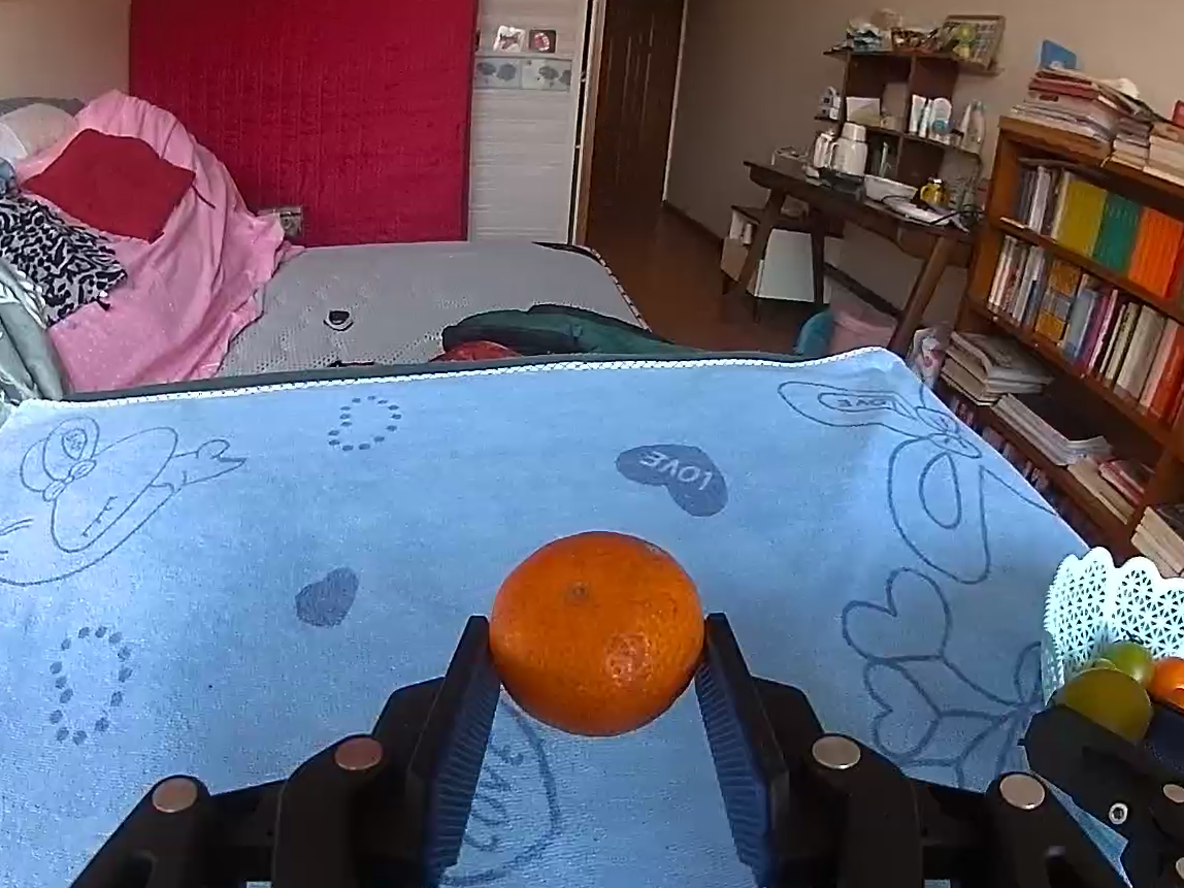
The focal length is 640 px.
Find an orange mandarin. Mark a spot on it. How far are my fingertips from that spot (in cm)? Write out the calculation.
Where the fingertips would meet: pixel (595, 636), depth ~ 13.1 cm
Orange mandarin: pixel (596, 631), depth ~ 10.2 cm
Forward = object depth - fingertip depth = 10.2 - 13.1 = -2.9 cm
Right of the fingertips ~ 0.0 cm
Down from the fingertips ~ -0.8 cm
Distance = sqrt(forward**2 + right**2 + down**2) = sqrt((-2.9)**2 + 0.0**2 + (-0.8)**2) = 3.0 cm
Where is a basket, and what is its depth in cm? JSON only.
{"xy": [1120, 605], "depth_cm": 26.3}
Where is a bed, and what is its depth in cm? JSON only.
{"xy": [419, 296], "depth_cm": 159.9}
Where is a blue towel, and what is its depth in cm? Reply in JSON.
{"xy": [295, 533], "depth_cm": 31.0}
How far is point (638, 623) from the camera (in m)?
0.104
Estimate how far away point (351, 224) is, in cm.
263.5
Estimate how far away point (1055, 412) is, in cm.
139.3
